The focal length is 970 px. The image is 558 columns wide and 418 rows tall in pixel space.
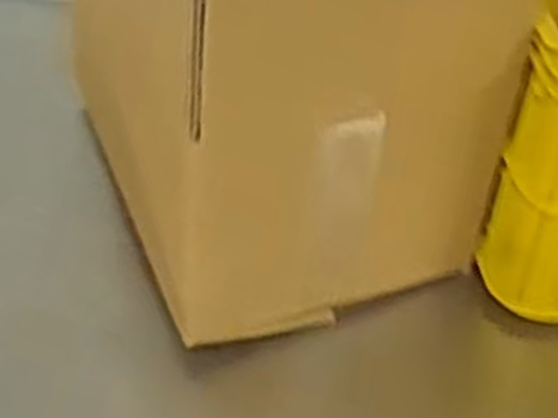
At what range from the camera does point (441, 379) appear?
87.1 centimetres

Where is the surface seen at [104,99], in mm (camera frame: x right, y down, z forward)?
(-155, -98, 881)

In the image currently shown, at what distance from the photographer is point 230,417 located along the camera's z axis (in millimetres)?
823

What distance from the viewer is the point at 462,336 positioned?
0.868 meters

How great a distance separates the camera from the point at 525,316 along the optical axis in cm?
82.5

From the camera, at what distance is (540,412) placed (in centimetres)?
86.8

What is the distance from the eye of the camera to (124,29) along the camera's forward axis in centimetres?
80.4

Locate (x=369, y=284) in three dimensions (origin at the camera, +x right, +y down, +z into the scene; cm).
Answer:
(7.8, 6.5, 83.4)

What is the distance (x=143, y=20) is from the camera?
769mm

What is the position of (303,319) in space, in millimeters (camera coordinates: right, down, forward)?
(21, 93, 825)

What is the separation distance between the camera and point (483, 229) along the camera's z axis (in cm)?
83.3

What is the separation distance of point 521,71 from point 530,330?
25.6 centimetres

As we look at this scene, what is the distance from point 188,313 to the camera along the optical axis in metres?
0.775
